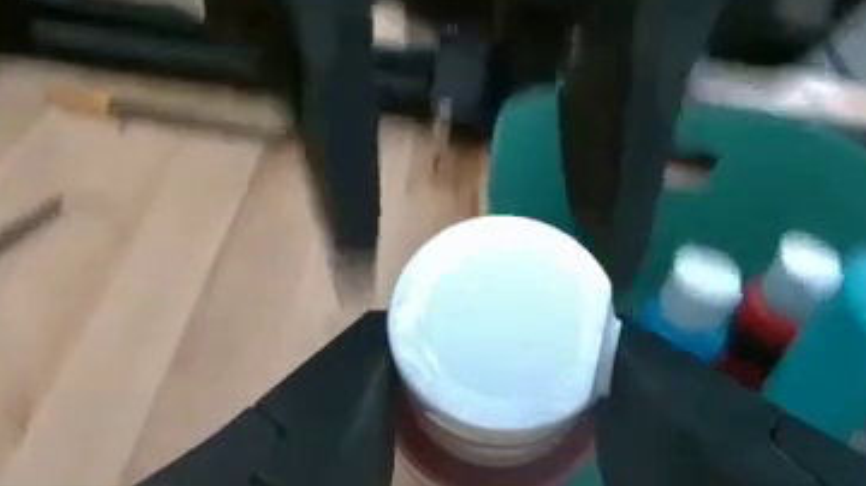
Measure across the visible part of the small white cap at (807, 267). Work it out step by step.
True size ~ 3.5 cm
Opposite edges: (785, 315), (820, 241)
Apparent size = sqrt((820 - 785)**2 + (315 - 241)**2) = 82 px
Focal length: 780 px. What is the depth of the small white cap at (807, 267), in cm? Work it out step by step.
Distance from the camera = focal length * true size / apparent size = 780 * 3.5 / 82 = 33.3 cm
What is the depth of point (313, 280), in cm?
41.1
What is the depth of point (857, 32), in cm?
300.2
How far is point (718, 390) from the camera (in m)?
0.079
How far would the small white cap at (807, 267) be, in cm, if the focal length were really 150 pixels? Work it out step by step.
Distance from the camera = focal length * true size / apparent size = 150 * 3.5 / 82 = 6.4 cm
